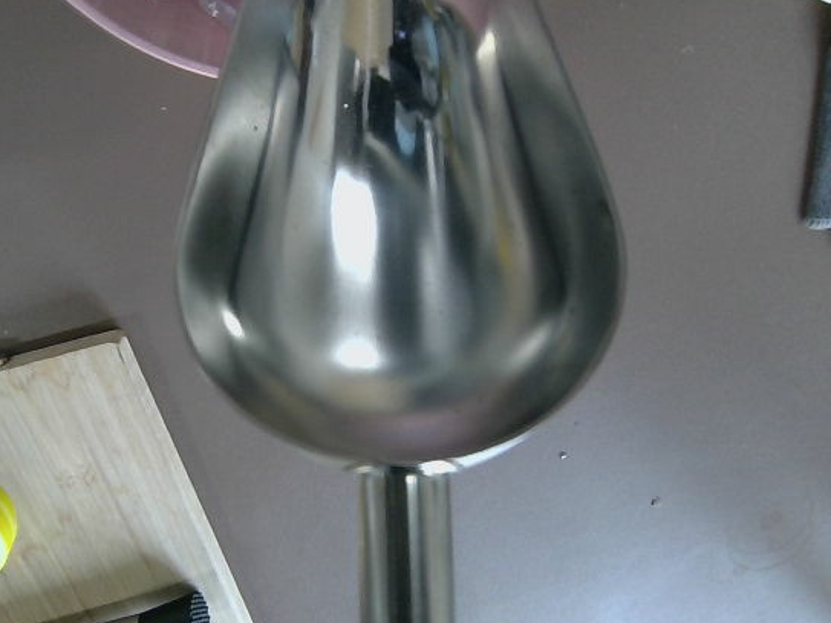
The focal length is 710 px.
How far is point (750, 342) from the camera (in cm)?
40.5
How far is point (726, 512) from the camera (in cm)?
45.8
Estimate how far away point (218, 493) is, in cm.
41.7
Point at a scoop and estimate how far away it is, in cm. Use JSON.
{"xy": [400, 259], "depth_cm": 12.2}
